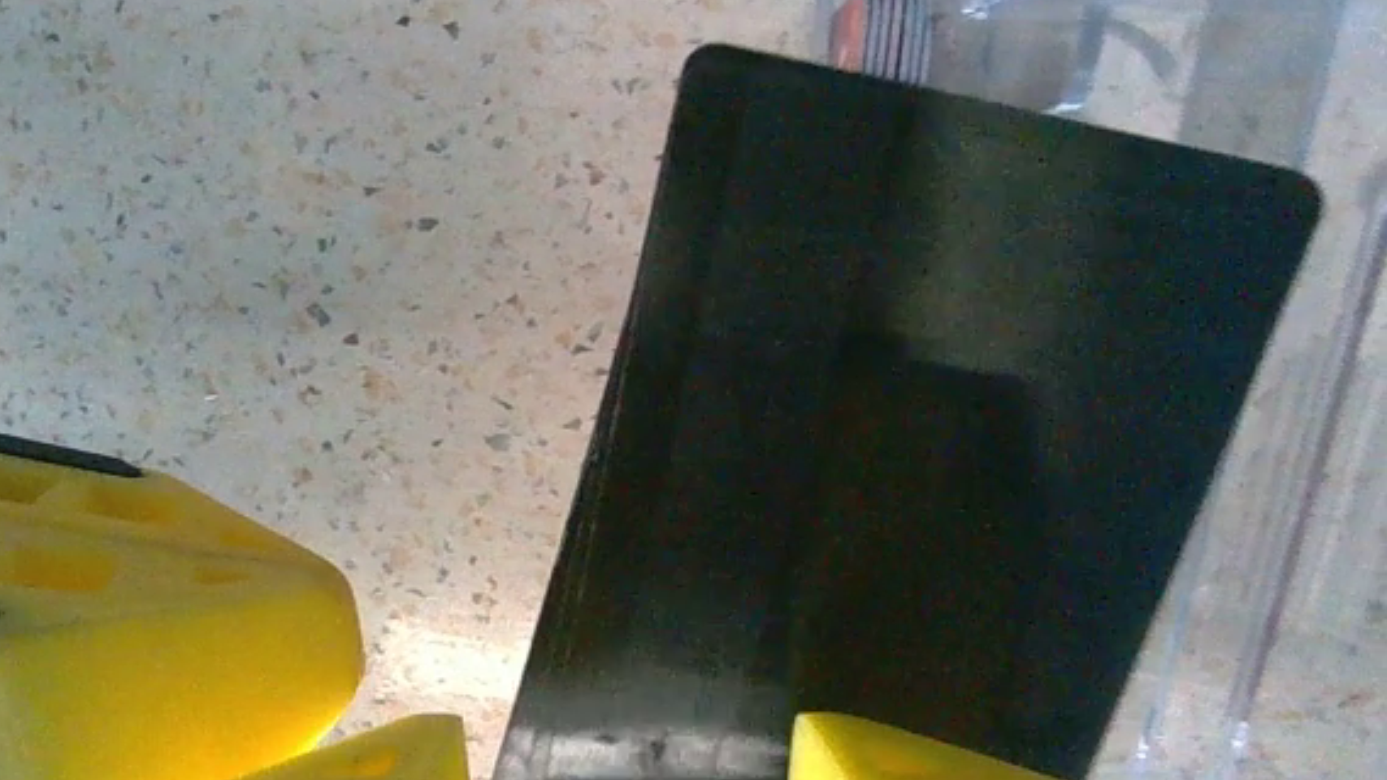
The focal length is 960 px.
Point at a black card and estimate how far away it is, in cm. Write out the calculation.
Location: (942, 344)
Edge pixels: (599, 426), (1166, 579)
Apparent size = √((1166 − 599)² + (579 − 426)²) = 587 px
Actual size ≈ 5.5 cm
Depth = focal length × actual size ÷ apparent size = 960 × 5.5 ÷ 587 = 9.0 cm
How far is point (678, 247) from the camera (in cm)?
9.0
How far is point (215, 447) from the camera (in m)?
0.19
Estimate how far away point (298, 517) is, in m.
0.19
